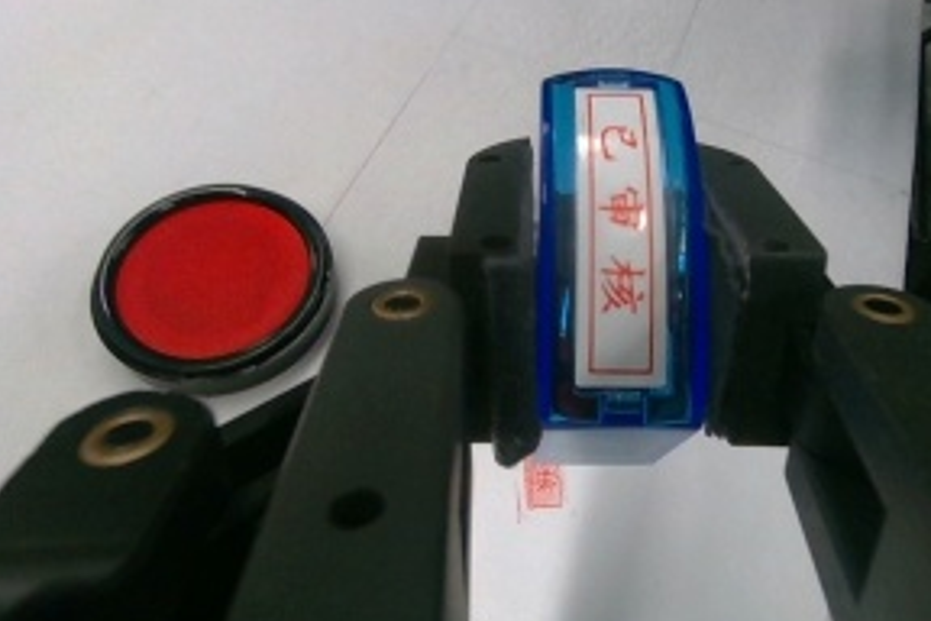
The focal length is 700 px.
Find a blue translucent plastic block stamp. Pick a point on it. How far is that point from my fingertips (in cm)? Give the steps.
Where the fingertips would meet: pixel (586, 238), depth ~ 10.8 cm
Blue translucent plastic block stamp: pixel (619, 211), depth ~ 9.6 cm
Forward = object depth - fingertip depth = 9.6 - 10.8 = -1.2 cm
Right of the fingertips ~ 0.4 cm
Down from the fingertips ~ -0.3 cm
Straight-line distance = sqrt(forward**2 + right**2 + down**2) = sqrt((-1.2)**2 + 0.4**2 + (-0.3)**2) = 1.3 cm
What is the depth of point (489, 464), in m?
0.203
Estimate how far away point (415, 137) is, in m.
0.265
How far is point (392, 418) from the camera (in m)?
0.062
